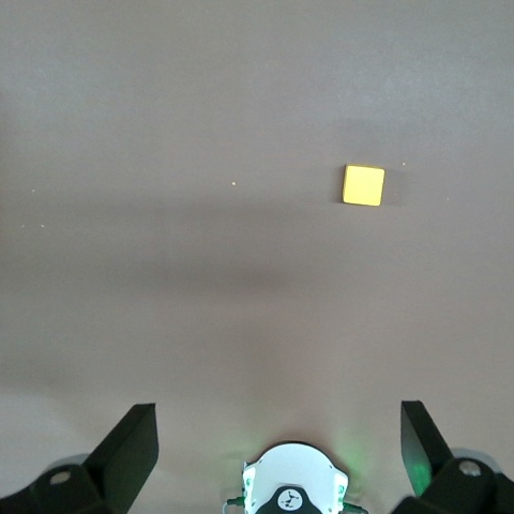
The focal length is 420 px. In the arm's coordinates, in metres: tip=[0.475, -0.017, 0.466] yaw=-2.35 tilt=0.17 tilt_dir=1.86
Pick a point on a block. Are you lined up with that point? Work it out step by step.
Block: at (365, 184)
Spot straight below the gripper: (322, 214)
Offset right in the image ≈ 0.059 m
Offset up in the image ≈ 0.048 m
Image right, in the arm's axes = (cos(yaw), sin(yaw)) = (cos(-2.35), sin(-2.35)) = (-0.703, -0.711)
Image up, in the arm's axes = (-sin(yaw), cos(yaw)) = (0.711, -0.703)
Move = offset right × image right + offset up × image up = 0.059 × (-0.703, -0.711) + 0.048 × (0.711, -0.703) = (-0.007, -0.076) m
New position = tip + move = (0.475, -0.017) + (-0.007, -0.076) = (0.468, -0.093) m
Length of the move = √((-0.007)² + (-0.076)²) = 0.076 m
Lined up (within 0.02 m)? 0.076 ≥ 0.02, so no
